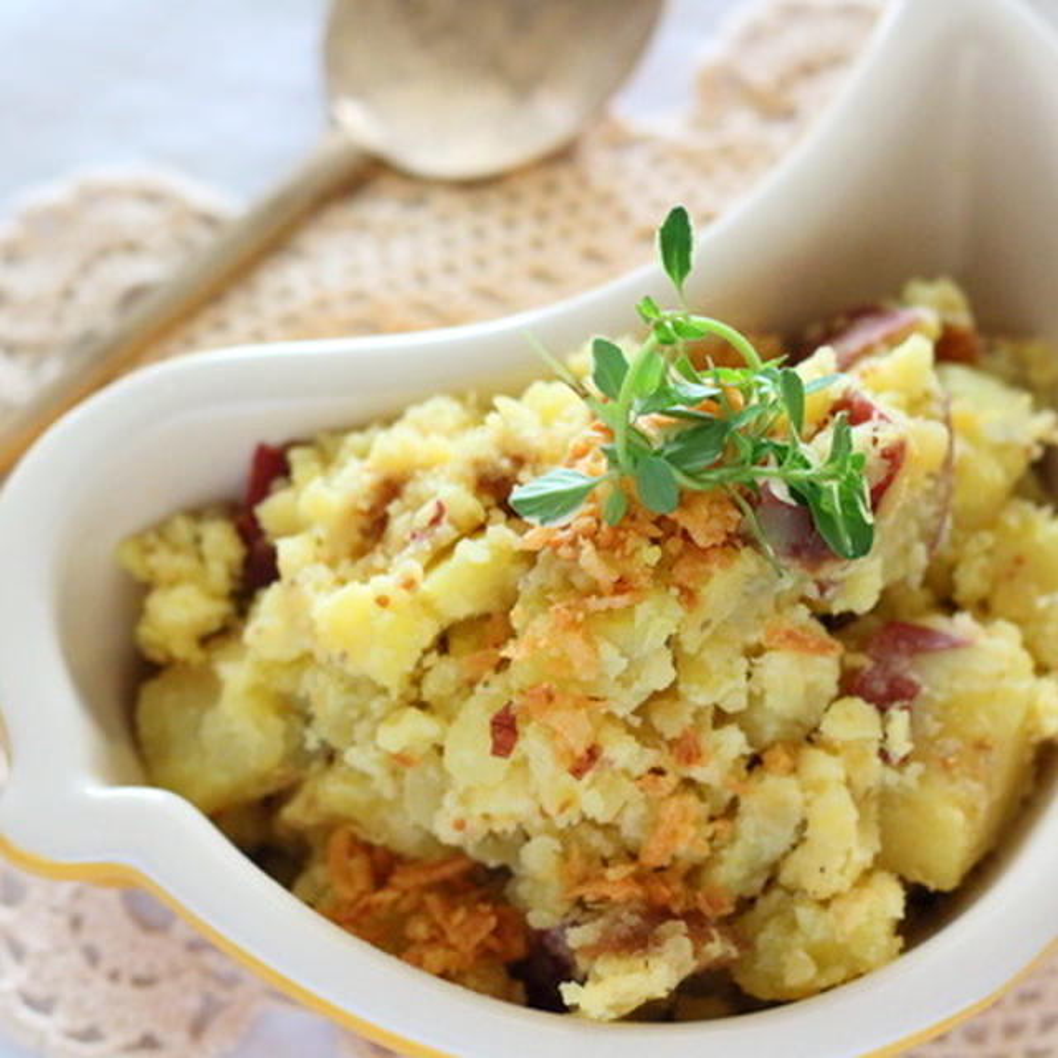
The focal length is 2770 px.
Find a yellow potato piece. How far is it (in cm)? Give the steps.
Location: (959, 759)
Endpoints: (923, 881), (1002, 624)
Apparent size = sqrt((1002 - 923)**2 + (881 - 624)**2) = 269 px
True size ~ 2.8 cm
Distance from the camera = focal length * true size / apparent size = 2770 * 2.8 / 269 = 28.8 cm
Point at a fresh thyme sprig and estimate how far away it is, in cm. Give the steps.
Location: (706, 428)
Endpoints: (548, 359), (868, 498)
Apparent size = sqrt((868 - 548)**2 + (498 - 359)**2) = 349 px
True size ~ 3.5 cm
Distance from the camera = focal length * true size / apparent size = 2770 * 3.5 / 349 = 27.8 cm
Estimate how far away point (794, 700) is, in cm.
28.4
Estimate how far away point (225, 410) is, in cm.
31.1
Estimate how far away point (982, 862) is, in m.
0.29
